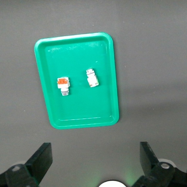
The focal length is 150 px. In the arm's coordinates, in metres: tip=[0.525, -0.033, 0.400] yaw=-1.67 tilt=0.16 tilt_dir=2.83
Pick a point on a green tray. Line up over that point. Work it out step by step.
Green tray: pixel (78, 109)
Spot straight below the gripper: (106, 85)
Gap right in the picture ≈ -0.113 m
Gap up in the picture ≈ -0.095 m
Picture right, in the arm's axes = (cos(yaw), sin(yaw)) = (cos(-1.67), sin(-1.67)) = (-0.099, -0.995)
Picture up, in the arm's axes = (-sin(yaw), cos(yaw)) = (0.995, -0.099)
Move = gap right * picture right + gap up * picture up = -0.113 * (-0.099, -0.995) + (-0.095) * (0.995, -0.099) = (-0.083, 0.122) m
Goal = tip + move = (0.525, -0.033) + (-0.083, 0.122) = (0.442, 0.089) m
Distance to move = sqrt((-0.083)^2 + 0.122^2) = 0.148 m
Lined up before the move (within 0.02 m)? 0.148 >= 0.02, so no
